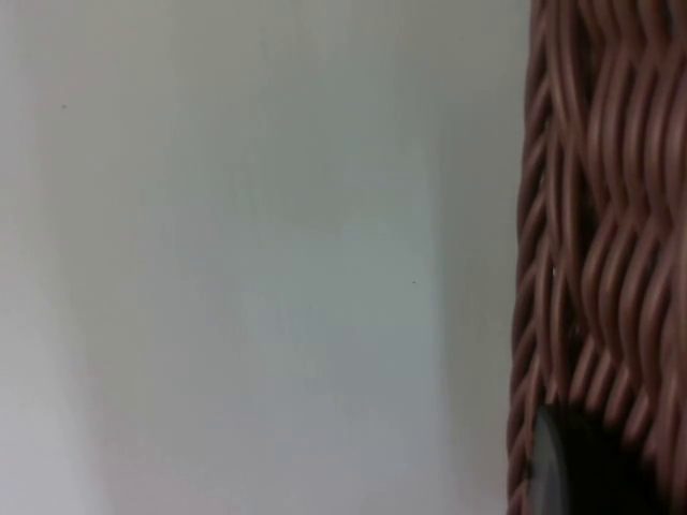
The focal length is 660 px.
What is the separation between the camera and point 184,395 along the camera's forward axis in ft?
0.724

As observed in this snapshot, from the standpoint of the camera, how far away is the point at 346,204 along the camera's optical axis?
232mm

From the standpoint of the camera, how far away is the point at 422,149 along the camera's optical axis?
0.788 ft

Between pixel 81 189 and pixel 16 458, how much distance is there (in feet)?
0.276

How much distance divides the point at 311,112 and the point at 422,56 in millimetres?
45

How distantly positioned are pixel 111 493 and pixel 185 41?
0.145 metres

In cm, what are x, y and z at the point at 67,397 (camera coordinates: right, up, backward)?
(-8.7, -4.0, -20.5)

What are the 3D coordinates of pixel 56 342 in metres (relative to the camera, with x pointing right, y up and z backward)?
(-0.088, -0.022, -0.201)

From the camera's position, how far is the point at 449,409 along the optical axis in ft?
0.883

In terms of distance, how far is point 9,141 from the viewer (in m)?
0.186

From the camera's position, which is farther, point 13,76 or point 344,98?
point 344,98

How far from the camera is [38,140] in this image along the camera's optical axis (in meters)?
0.190

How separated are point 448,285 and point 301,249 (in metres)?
0.064

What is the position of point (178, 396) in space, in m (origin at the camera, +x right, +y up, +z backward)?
(-0.056, -0.042, -0.220)

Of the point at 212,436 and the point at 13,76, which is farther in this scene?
the point at 212,436

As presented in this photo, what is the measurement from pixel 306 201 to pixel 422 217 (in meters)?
0.047

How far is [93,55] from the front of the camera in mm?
192

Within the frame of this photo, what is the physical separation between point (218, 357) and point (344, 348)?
0.154 feet

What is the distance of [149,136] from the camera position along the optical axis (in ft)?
0.663

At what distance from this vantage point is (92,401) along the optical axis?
209 millimetres
